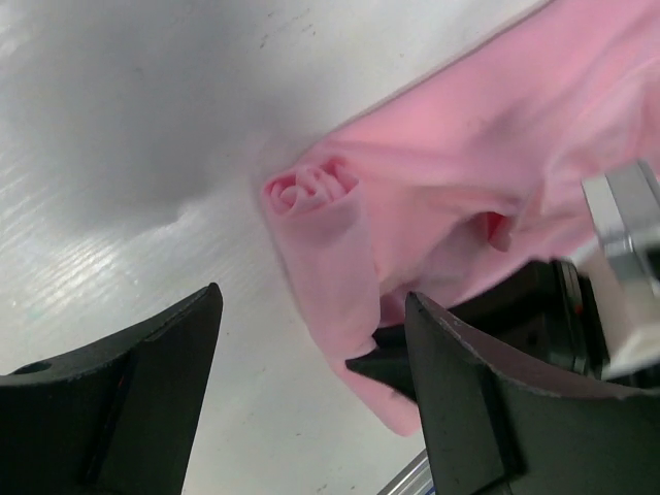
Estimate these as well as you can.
> Q: distance between the surface at 638,325 and the surface at 66,77? No need to be exact. Reply in plain English.
The straight-line distance between the surface at 638,325 and the surface at 66,77 is 226 millimeters.
> Tell me which of the surface at 324,290 and the surface at 638,325 is more distant from the lens. Reply in plain English.
Comparing the surface at 324,290 with the surface at 638,325, the object at greater depth is the surface at 324,290.
> Estimate the distance between the camera and the surface at 141,334. No need to be exact. Reply in plain English.
From where the picture was taken, the surface at 141,334 is about 96 millimeters away.
> Please tell me whether the surface at 68,233 or the surface at 66,77 is farther from the camera. Reply in plain English.
In this photo, of the surface at 68,233 and the surface at 66,77, the more distant one is the surface at 68,233.
